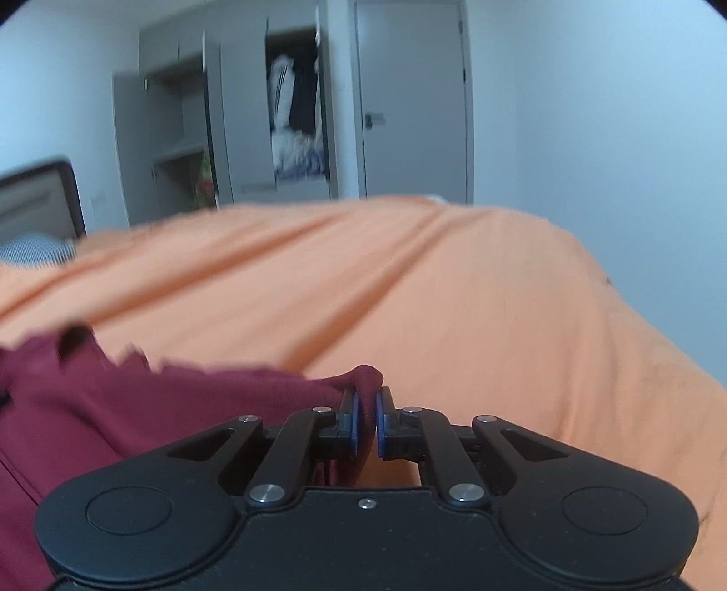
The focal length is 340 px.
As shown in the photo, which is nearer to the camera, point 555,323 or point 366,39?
point 555,323

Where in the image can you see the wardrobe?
(191, 127)

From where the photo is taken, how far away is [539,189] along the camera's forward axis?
6.468 feet

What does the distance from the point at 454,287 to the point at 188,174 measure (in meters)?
3.422

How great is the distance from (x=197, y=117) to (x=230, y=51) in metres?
0.932

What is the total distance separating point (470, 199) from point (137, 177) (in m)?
2.709

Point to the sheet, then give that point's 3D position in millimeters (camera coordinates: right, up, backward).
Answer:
[455,296], at (78, 17, -303)

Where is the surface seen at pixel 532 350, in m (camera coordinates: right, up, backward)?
(0.117, -0.025, -0.222)

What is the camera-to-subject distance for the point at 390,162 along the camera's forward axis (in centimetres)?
235.1

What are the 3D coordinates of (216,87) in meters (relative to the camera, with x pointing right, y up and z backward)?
(-1.098, 1.647, -1.883)

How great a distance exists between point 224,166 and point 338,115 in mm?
928

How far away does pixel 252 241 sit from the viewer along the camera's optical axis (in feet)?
1.467

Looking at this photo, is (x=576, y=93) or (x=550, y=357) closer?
(x=550, y=357)

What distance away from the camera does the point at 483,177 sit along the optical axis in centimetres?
237.2

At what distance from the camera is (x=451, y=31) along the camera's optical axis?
1.793m

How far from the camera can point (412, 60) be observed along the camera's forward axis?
6.372ft

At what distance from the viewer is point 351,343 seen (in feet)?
0.873

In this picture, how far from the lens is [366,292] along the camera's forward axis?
12.64 inches

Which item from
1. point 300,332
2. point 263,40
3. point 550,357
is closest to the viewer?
point 550,357
